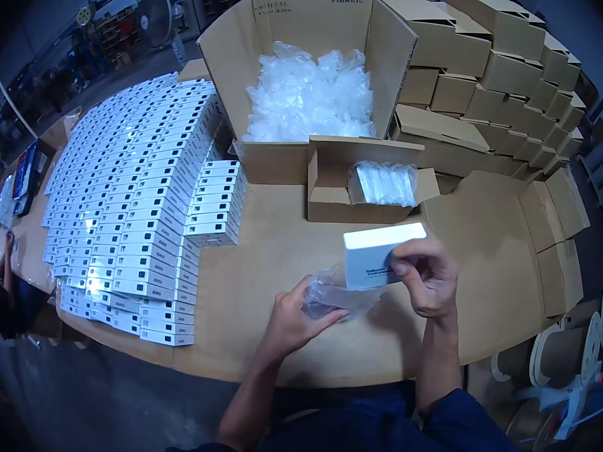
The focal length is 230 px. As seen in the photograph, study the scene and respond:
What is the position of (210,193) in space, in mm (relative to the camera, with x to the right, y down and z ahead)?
(-190, -68, 455)

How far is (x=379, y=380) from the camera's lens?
0.376 metres

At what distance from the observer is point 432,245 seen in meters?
0.199

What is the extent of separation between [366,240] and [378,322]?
29.0 cm

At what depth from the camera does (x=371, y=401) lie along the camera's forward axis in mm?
369

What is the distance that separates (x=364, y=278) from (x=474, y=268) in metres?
0.405

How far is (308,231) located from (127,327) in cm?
45.0

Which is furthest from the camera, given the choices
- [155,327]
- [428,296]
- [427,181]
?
[427,181]

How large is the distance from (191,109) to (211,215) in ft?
0.837

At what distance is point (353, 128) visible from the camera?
482 mm

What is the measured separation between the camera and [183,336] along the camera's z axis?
0.369 m

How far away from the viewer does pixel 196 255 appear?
0.476 meters

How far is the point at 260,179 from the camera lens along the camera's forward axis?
0.545 metres

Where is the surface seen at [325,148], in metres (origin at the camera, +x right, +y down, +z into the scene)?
(0.051, -0.166, 0.480)

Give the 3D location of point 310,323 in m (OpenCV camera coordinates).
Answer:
(0.012, 0.140, 0.312)

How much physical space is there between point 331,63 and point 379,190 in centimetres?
32.4

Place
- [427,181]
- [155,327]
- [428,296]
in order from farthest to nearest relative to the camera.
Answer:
[427,181] > [155,327] > [428,296]

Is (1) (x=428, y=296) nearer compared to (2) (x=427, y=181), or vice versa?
(1) (x=428, y=296)

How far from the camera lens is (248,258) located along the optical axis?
486 mm

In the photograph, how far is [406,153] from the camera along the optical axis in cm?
40.7

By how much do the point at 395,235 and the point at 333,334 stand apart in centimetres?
29.4
